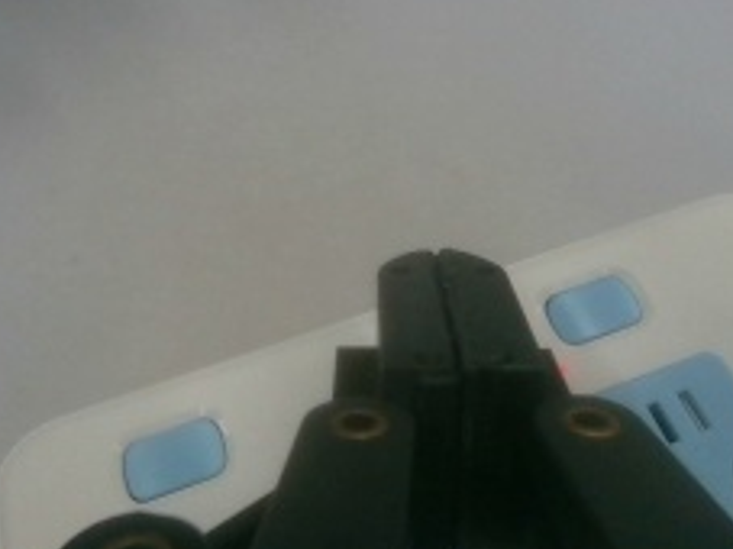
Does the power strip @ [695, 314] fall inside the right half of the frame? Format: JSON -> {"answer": "yes"}
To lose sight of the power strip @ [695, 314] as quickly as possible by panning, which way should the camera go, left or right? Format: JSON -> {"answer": "left"}
